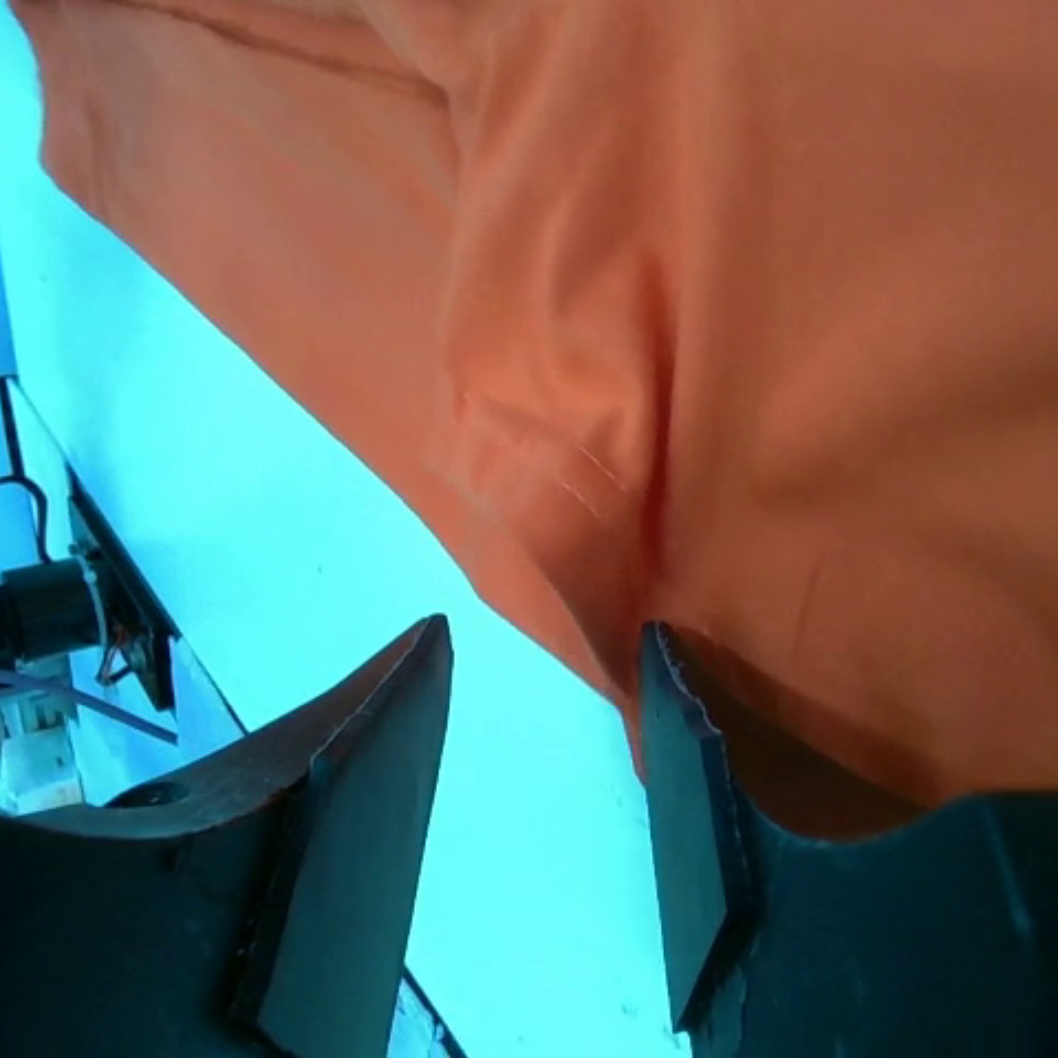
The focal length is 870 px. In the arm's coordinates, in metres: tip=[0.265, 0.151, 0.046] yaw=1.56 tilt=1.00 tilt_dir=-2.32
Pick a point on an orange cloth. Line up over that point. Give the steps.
Orange cloth: pixel (827, 336)
Going straight down, the gripper lands at: (654, 603)
Gap right in the image ~ 0.034 m
Gap up in the image ~ 0.052 m
Image right, in the arm's axes = (cos(yaw), sin(yaw)) = (cos(1.56), sin(1.56)) = (0.011, 1.000)
Image up, in the arm's axes = (-sin(yaw), cos(yaw)) = (-1.000, 0.011)
Move = gap right * image right + gap up * image up = 0.034 * (0.011, 1.000) + 0.052 * (-1.000, 0.011) = (-0.052, 0.035) m
Goal = tip + move = (0.265, 0.151) + (-0.052, 0.035) = (0.213, 0.186) m
Length of the move = sqrt((-0.052)**2 + 0.035**2) = 0.063 m
Lined up before moving (within 0.02 m)? 0.063 >= 0.02, so no
